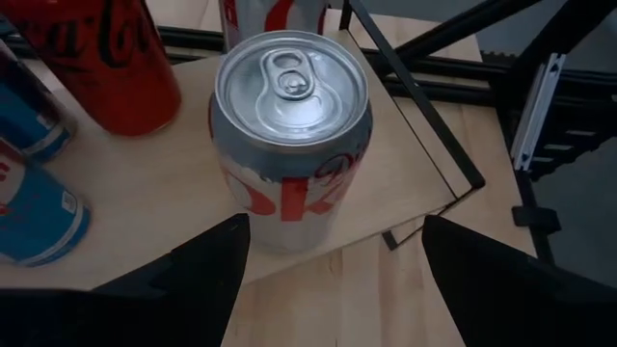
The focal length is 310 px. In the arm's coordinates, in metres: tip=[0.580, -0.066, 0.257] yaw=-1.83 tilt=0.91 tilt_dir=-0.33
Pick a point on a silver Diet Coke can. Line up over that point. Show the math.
Silver Diet Coke can: at (289, 135)
Going straight down, the gripper lands at: (298, 323)
Offset right in the image ≈ -0.019 m
Offset up in the image ≈ 0.021 m
Image right, in the arm's axes = (cos(yaw), sin(yaw)) = (cos(-1.83), sin(-1.83)) = (-0.256, -0.967)
Image up, in the arm's axes = (-sin(yaw), cos(yaw)) = (0.967, -0.256)
Move = offset right × image right + offset up × image up = -0.019 × (-0.256, -0.967) + 0.021 × (0.967, -0.256) = (0.025, 0.013) m
Goal = tip + move = (0.580, -0.066) + (0.025, 0.013) = (0.605, -0.053) m
Distance to move = √(0.025² + 0.013²) = 0.028 m
Already lined up (within 0.02 m)? 0.028 ≥ 0.02, so no
